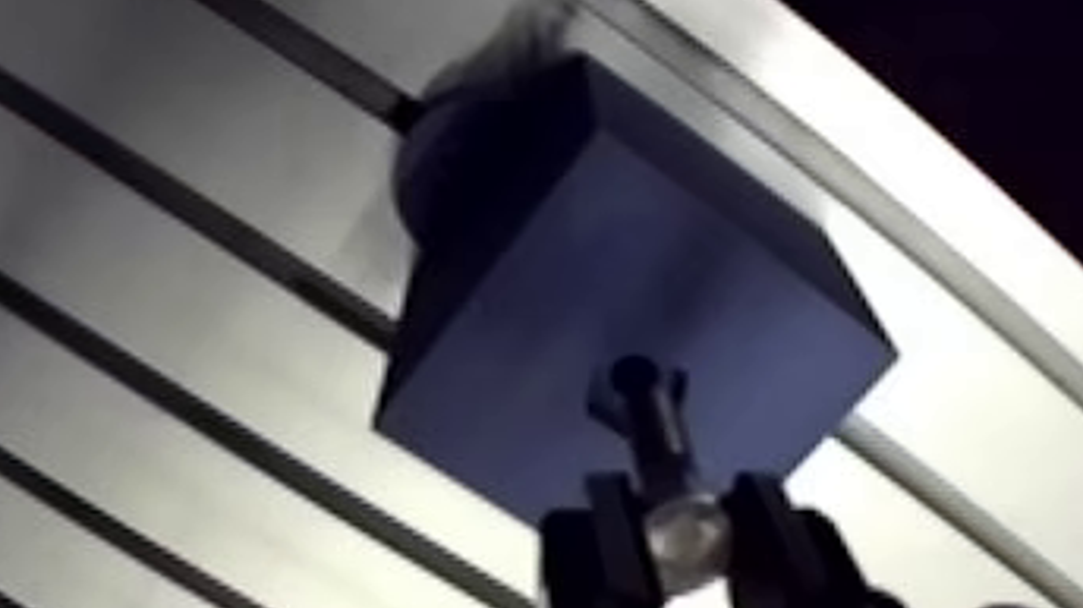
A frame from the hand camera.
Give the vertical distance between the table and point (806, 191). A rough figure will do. Its height is 0 centimeters.
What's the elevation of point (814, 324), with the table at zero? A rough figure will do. Its height is 7 centimeters.
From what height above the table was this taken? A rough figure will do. The camera is at 28 centimeters.
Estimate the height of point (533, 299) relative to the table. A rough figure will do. It's 7 centimeters up.
